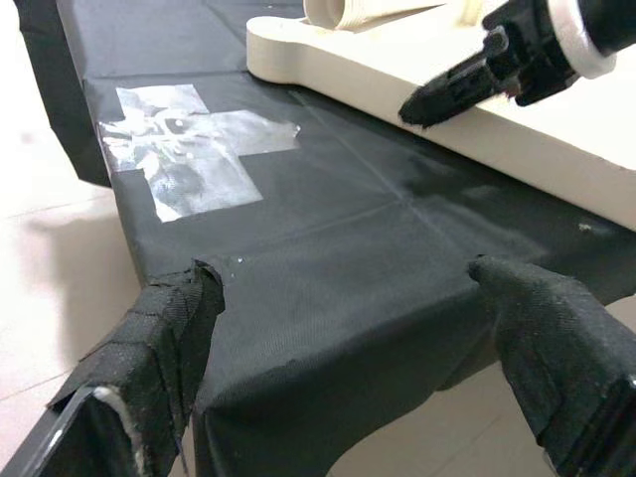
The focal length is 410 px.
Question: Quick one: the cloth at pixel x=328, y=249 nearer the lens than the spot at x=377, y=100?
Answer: Yep

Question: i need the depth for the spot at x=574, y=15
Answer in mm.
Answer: 182

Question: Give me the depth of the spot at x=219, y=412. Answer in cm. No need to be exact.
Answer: 15

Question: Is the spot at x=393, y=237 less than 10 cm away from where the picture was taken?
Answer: Nope

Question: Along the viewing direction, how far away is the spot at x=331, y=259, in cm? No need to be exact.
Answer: 20

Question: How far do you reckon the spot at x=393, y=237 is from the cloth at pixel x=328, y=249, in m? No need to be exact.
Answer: 0.04

